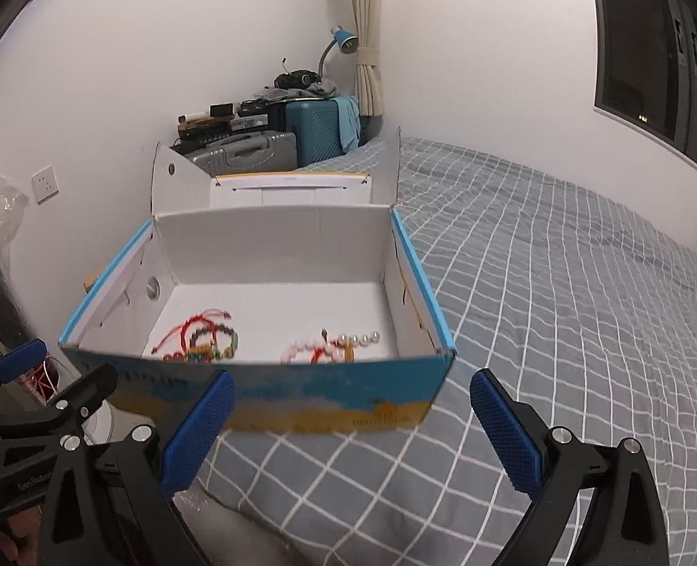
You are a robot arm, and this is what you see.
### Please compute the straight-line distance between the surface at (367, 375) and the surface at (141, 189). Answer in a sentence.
Between the surface at (367, 375) and the surface at (141, 189), the distance is 102.0cm.

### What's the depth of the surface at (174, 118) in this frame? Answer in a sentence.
The scene depth at the surface at (174, 118) is 77.4cm.

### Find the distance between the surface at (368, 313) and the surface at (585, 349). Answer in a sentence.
distance from the surface at (368, 313) to the surface at (585, 349) is roughly 33.0cm

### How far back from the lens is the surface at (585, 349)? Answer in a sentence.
The z-distance from the camera to the surface at (585, 349) is 31.2cm.

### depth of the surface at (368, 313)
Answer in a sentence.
From the lens, the surface at (368, 313) is about 37.4cm away.

